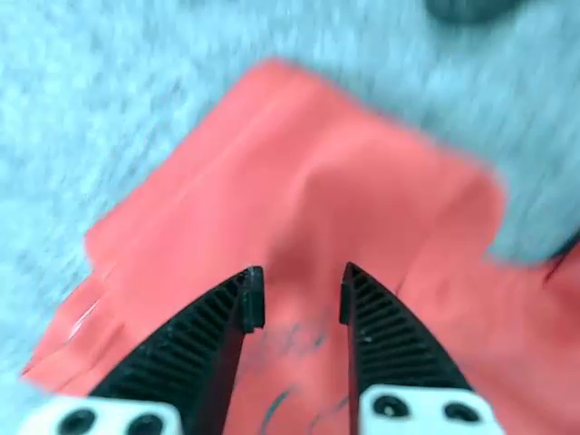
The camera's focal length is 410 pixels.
### From the camera, how far is pixel (460,143) in centimetres?
Approximately 16.4 cm

### How far does the camera sit from pixel (566,194) in centimetres?
Approximately 17.6 cm

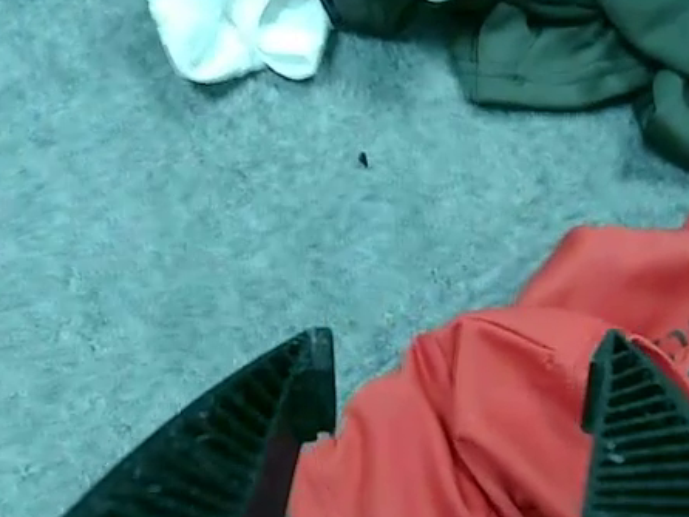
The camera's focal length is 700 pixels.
### From the camera, how far is the dark green shirt at (655,43) in centimetres?
Approximately 31.8 cm

### How far does the camera sit from pixel (683,107) in centimetres?
Approximately 31.6 cm

